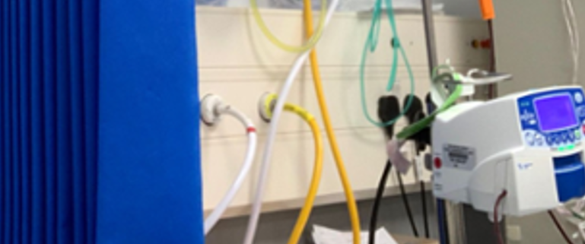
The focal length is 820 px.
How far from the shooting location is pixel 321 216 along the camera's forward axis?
7.48 ft

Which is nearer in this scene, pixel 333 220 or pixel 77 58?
pixel 77 58

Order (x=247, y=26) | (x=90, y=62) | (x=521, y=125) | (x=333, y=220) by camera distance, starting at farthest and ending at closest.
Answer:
(x=333, y=220)
(x=247, y=26)
(x=521, y=125)
(x=90, y=62)

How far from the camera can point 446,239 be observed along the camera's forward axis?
1.43 m

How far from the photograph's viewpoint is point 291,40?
6.65 feet

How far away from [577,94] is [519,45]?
91cm

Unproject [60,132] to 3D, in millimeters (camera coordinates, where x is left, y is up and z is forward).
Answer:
(323, -16, 1126)

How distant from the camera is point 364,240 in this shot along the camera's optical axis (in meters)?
2.11

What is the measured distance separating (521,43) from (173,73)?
1400 mm

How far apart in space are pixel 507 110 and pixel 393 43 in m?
1.00

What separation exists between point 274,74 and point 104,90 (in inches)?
38.6

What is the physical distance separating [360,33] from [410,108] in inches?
9.6

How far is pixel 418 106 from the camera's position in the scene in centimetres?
228

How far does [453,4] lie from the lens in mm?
2627

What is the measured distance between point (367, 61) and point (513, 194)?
1011mm

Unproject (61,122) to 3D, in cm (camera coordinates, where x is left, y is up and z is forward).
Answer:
(32, 0, 113)

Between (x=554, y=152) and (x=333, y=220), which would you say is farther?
(x=333, y=220)

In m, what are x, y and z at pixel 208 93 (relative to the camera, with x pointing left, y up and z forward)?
(0.19, 0.07, 1.86)

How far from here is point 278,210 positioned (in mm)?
2062

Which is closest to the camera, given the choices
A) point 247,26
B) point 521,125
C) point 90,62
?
point 90,62

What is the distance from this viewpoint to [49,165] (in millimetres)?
1151

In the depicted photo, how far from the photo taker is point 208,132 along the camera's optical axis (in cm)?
184

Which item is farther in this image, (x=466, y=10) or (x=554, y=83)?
(x=466, y=10)
